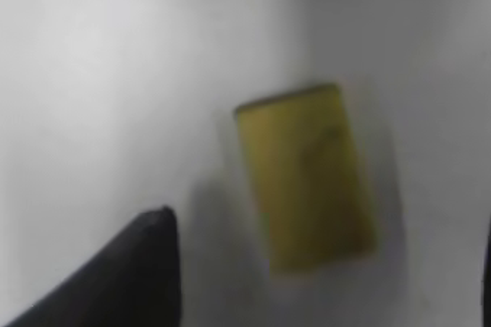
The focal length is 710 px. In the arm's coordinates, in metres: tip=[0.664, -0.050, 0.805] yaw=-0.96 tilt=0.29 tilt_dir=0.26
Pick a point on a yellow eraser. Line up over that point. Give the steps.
Yellow eraser: pixel (297, 143)
Where the gripper would land: (318, 219)
Error right in the picture ≈ -0.004 m
Error up in the picture ≈ 0.015 m
Picture right, in the arm's axes = (cos(yaw), sin(yaw)) = (cos(-0.96), sin(-0.96)) = (0.574, -0.819)
Picture up, in the arm's axes = (-sin(yaw), cos(yaw)) = (0.819, 0.574)
Move = error right × picture right + error up × picture up = -0.004 × (0.574, -0.819) + 0.015 × (0.819, 0.574) = (0.010, 0.012) m
Goal = tip + move = (0.664, -0.050) + (0.010, 0.012) = (0.674, -0.038) m
Distance to move = √(0.010² + 0.012²) = 0.016 m
Lined up before the move (within 0.02 m)? 0.016 < 0.02, so yes
